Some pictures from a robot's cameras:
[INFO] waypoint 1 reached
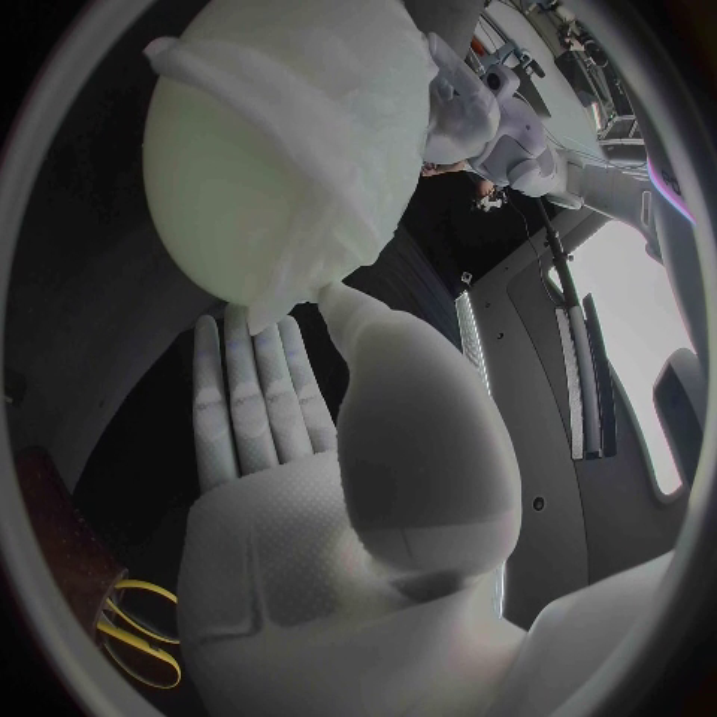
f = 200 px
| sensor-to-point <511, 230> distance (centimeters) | 181 |
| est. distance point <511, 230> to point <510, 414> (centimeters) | 183 |
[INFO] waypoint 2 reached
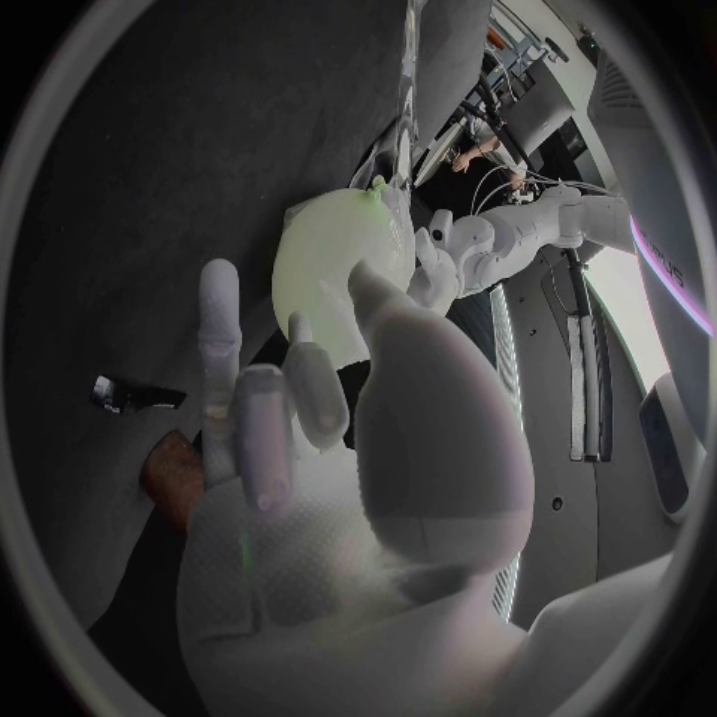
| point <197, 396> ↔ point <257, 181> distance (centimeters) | 22 |
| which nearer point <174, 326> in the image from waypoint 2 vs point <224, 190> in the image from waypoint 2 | point <224, 190> in the image from waypoint 2 |
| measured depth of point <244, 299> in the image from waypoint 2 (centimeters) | 21 |
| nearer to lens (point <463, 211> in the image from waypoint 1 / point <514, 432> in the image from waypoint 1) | point <514, 432> in the image from waypoint 1 |
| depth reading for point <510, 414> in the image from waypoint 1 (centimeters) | 127 |
